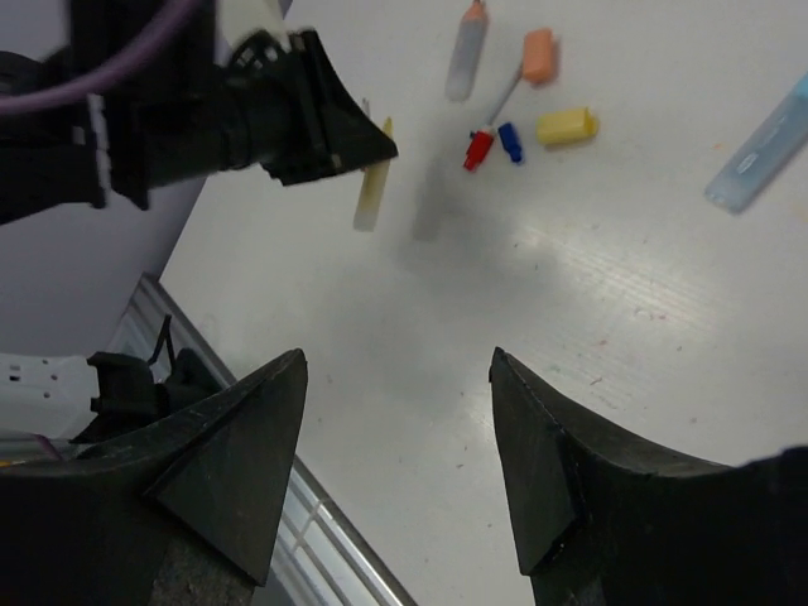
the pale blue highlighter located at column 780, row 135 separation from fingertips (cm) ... 30
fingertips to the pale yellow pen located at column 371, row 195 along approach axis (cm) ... 27
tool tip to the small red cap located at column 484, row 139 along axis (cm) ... 30
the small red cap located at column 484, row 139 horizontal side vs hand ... right
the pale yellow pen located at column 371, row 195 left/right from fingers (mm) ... left: 34
